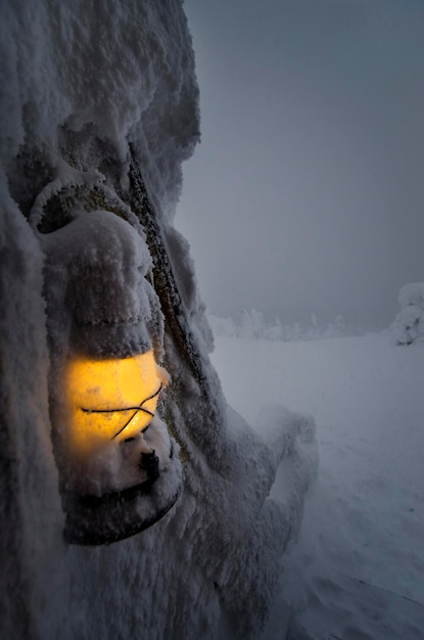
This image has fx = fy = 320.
distance camera the lantern metal base at (121,508)
In millimetres, please. Number only.
290
Tell me if point (41,198) is nearer to the camera than 800 mm. (yes/no)
yes
Is it the snow-covered lantern at (107,379) or point (39,185) that's closer to the camera?
snow-covered lantern at (107,379)
Point (131,81) or point (29,503), which one's closer?
point (29,503)
Next, the distance between the lantern metal base at (121,508) and the snow-covered lantern at (107,379). In millimetres, please. Number only.
116
